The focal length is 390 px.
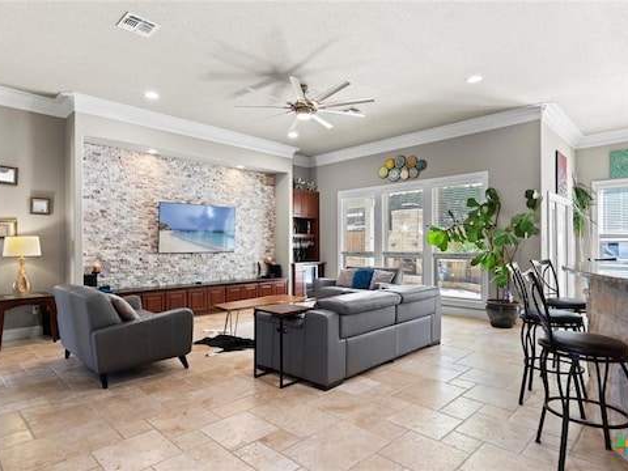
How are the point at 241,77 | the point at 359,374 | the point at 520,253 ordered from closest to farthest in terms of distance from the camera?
the point at 359,374, the point at 241,77, the point at 520,253

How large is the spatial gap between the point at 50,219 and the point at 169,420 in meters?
3.80

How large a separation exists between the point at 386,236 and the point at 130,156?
4.67 metres

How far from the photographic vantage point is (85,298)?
318cm

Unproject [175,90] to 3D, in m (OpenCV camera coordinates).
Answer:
(-1.72, -1.80, 4.77)

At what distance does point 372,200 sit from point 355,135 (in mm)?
1389

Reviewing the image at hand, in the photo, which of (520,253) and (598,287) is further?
(520,253)

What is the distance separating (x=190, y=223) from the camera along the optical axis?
21.8ft

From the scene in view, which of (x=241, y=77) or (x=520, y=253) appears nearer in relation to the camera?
(x=241, y=77)

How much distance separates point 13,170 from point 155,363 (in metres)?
3.20

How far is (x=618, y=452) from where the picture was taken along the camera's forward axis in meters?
2.35

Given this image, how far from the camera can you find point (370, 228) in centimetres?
775

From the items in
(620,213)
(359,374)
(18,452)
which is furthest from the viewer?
(620,213)

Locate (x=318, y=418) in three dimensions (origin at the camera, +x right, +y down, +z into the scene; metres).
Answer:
(0.03, 1.29, 2.75)

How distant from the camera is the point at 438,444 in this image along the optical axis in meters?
2.43

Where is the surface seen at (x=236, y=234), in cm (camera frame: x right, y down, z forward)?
(-150, -1, 737)

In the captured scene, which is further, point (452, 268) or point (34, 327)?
point (452, 268)

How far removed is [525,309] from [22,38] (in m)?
4.88

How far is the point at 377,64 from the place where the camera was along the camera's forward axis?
4143 mm

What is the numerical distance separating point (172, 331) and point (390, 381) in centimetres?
204

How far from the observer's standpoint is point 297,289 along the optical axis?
789 cm

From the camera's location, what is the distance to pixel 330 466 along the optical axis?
2.17 meters

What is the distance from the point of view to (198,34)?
347 centimetres
